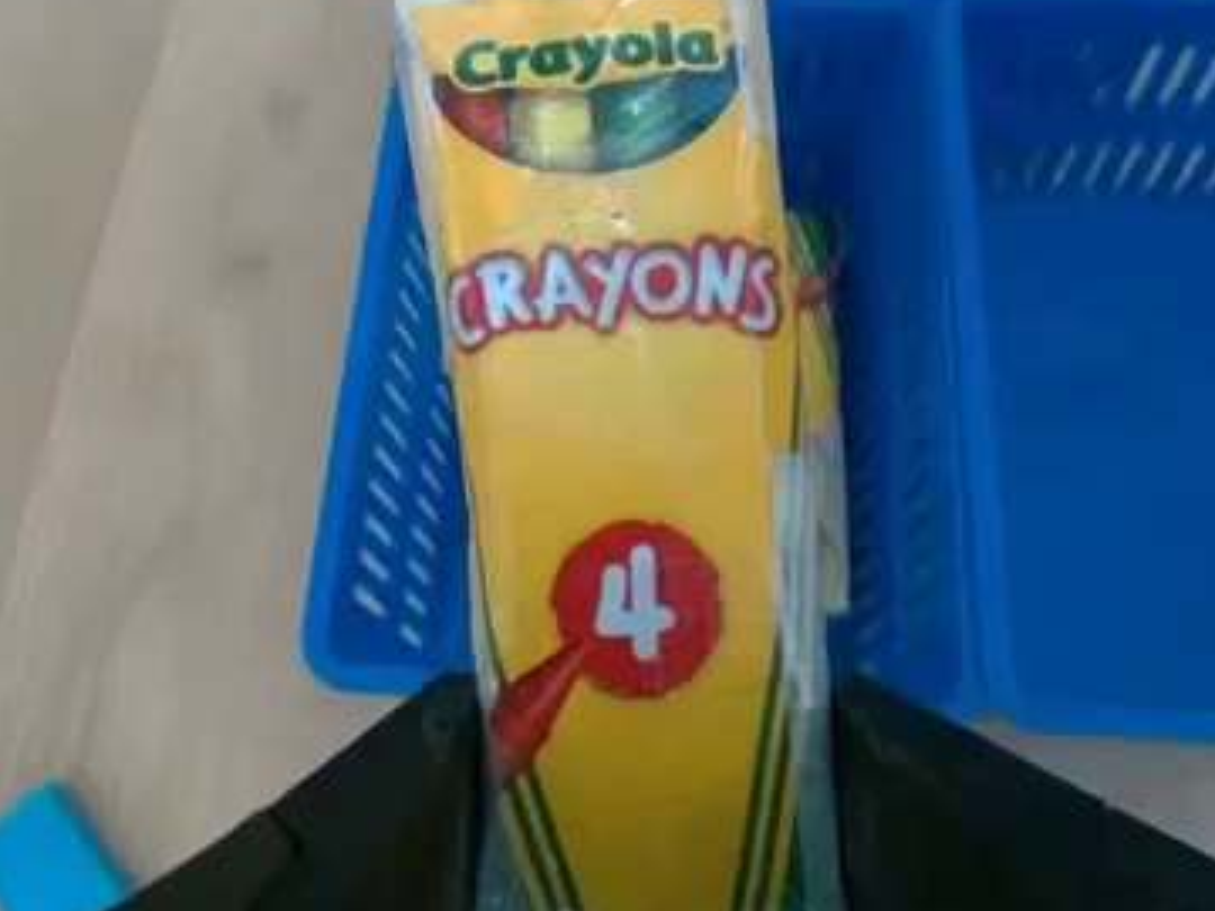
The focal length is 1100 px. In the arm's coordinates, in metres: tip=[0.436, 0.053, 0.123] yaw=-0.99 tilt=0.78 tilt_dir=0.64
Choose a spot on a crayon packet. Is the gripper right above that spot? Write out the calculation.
Crayon packet: at (619, 477)
Where the gripper would land: (639, 706)
Error right in the image ~ -0.002 m
Error up in the image ~ 0.013 m
Image right, in the arm's axes = (cos(yaw), sin(yaw)) = (cos(-0.99), sin(-0.99)) = (0.549, -0.836)
Image up, in the arm's axes = (-sin(yaw), cos(yaw)) = (0.836, 0.549)
Move = error right * image right + error up * image up = -0.002 * (0.549, -0.836) + 0.013 * (0.836, 0.549) = (0.010, 0.009) m
Goal = tip + move = (0.436, 0.053) + (0.010, 0.009) = (0.446, 0.062) m
Distance to move = sqrt(0.010**2 + 0.009**2) = 0.013 m
Lined up (within 0.02 m)? 0.013 < 0.02, so yes
